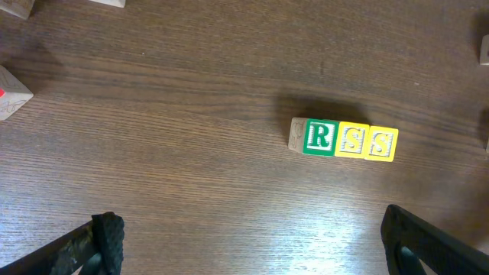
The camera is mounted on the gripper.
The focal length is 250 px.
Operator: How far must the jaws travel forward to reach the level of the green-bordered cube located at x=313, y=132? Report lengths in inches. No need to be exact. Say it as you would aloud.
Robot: five inches
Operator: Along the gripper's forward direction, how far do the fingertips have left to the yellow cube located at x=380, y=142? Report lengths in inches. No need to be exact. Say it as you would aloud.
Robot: five inches
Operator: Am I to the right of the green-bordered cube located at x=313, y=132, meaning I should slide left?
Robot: no
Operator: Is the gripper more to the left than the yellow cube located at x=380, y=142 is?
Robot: yes
